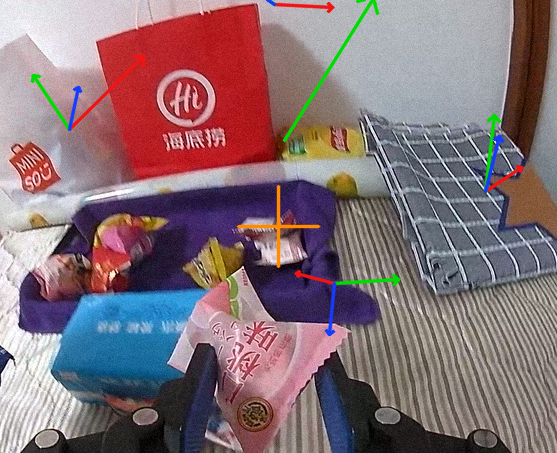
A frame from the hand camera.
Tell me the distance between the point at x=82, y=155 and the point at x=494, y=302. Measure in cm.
~59.5 cm

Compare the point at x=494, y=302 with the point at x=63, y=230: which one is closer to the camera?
the point at x=494, y=302

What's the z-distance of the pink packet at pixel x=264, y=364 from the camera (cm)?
~10.3 cm

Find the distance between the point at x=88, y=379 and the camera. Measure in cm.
~20.2 cm

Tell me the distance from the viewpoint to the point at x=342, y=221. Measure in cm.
~43.2 cm

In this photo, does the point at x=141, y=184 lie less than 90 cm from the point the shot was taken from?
yep

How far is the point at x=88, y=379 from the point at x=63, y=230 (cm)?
~36.1 cm

